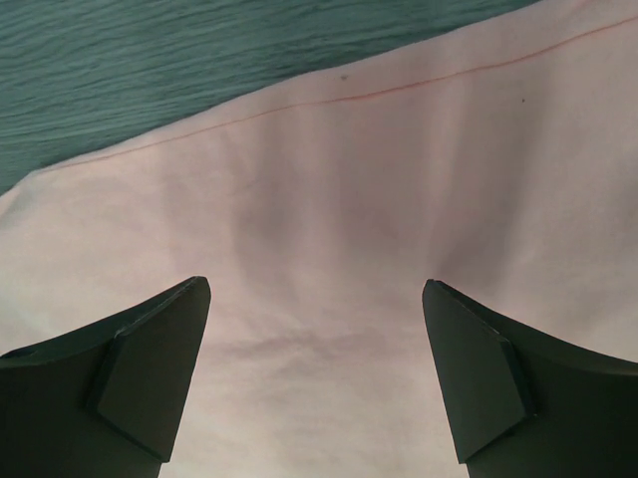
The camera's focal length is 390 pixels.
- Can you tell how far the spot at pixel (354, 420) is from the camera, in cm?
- about 21 centimetres
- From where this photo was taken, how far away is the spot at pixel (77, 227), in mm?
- about 218 millimetres
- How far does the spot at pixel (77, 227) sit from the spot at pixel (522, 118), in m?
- about 0.23 metres
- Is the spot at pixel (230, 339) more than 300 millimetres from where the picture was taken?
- no
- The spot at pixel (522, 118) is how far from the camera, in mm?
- about 124 millimetres
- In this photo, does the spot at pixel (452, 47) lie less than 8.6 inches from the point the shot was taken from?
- yes
